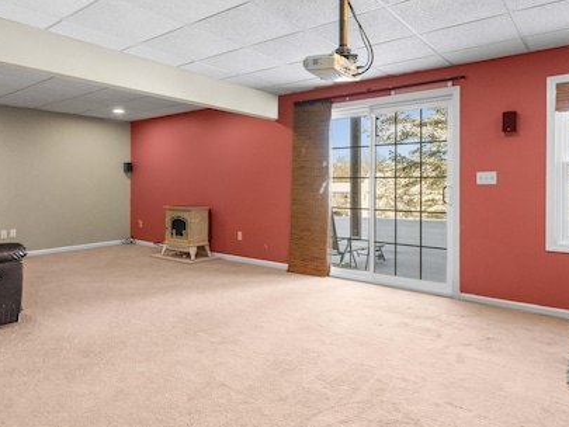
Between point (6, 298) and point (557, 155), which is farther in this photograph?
point (557, 155)

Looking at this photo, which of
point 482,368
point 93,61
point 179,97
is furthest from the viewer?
point 179,97

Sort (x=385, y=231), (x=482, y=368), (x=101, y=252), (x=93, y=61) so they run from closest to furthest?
(x=482, y=368) → (x=93, y=61) → (x=385, y=231) → (x=101, y=252)

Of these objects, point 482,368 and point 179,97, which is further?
point 179,97

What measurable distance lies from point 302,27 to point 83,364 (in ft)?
9.58

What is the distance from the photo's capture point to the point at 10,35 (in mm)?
3023

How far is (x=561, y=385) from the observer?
2.60 m

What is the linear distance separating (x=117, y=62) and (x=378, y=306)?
3474mm

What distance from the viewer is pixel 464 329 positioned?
11.6 ft

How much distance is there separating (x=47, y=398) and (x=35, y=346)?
856mm

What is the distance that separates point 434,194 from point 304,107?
1.98m

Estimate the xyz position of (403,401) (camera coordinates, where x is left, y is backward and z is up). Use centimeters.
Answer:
(-65, -236, -102)

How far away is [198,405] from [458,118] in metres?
3.72

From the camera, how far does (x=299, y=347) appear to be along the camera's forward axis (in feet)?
10.0

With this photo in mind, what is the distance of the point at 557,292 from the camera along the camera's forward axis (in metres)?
3.91

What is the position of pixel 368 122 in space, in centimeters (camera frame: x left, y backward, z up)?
(-103, -503, 113)

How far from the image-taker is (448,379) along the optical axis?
2632 millimetres

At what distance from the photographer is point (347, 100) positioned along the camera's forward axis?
16.6 ft

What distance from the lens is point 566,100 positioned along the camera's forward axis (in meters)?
3.76

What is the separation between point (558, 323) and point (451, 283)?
1011 millimetres

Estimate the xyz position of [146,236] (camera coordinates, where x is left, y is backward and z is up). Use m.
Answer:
(2.65, -7.74, -0.43)

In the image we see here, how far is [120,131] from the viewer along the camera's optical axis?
7755mm

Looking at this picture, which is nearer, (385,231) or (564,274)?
(564,274)
